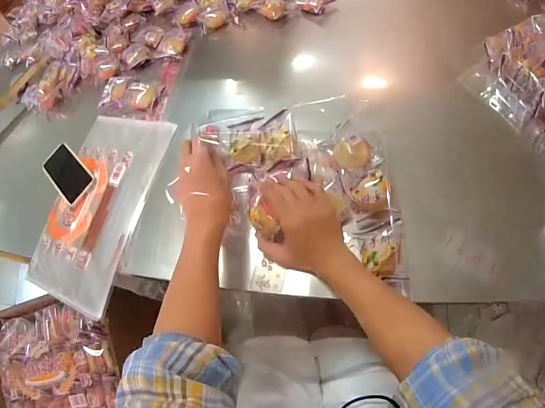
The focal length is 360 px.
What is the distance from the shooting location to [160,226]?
0.64 m

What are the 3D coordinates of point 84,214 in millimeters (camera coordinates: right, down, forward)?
(-375, 22, 658)

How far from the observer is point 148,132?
71.9cm

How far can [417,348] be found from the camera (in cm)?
34.1

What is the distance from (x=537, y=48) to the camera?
1.837 ft

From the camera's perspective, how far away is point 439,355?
29.2 centimetres

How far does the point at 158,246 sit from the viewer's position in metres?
0.63

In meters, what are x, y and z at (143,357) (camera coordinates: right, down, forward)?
(-0.122, 0.147, 0.308)

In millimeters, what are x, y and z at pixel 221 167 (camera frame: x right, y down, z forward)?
(-73, -52, 517)

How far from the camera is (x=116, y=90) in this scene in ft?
2.44

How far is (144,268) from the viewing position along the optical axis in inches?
24.00

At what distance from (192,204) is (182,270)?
0.318 feet

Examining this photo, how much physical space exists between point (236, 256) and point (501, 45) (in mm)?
666

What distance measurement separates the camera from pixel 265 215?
0.52 m
